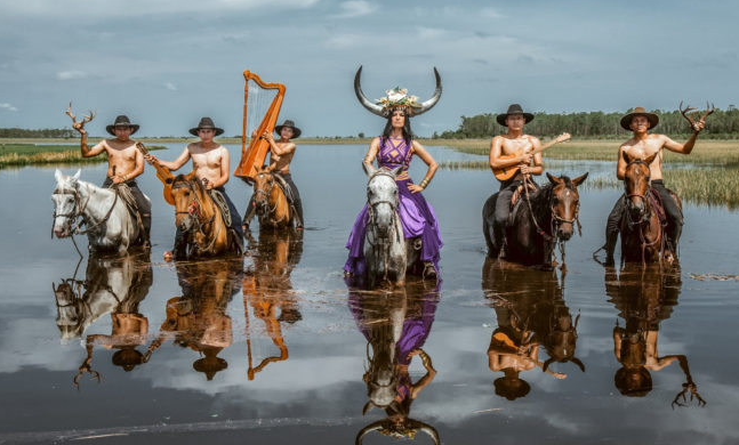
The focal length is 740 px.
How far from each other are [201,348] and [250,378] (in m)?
1.14

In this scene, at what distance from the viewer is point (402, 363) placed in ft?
23.4

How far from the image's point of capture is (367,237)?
977 centimetres

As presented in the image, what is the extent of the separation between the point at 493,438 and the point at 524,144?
23.8 ft

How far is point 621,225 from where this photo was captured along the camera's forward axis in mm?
11745

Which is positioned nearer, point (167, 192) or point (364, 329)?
point (364, 329)

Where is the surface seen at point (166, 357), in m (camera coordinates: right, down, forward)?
(-1.99, 1.32, 7.34)

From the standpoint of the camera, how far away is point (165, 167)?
13264mm

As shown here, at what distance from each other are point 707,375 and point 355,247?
16.5 feet

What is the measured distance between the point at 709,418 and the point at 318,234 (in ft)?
40.4

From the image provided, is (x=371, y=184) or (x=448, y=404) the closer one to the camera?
(x=448, y=404)

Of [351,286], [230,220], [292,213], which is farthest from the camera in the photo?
[292,213]

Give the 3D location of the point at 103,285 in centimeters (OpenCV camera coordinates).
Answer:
(-386, 92, 1089)

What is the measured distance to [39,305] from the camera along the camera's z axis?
32.4 ft

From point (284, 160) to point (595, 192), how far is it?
51.9ft

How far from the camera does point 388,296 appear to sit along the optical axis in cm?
975

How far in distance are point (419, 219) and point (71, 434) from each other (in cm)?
560

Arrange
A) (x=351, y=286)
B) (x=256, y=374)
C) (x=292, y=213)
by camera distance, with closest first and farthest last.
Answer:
(x=256, y=374), (x=351, y=286), (x=292, y=213)

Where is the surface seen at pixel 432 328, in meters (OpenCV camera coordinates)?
(0.71, 1.19, 8.39)

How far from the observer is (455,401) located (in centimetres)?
615

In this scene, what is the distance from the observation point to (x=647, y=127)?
1167cm

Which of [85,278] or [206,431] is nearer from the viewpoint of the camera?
[206,431]

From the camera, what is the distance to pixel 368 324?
8498 millimetres
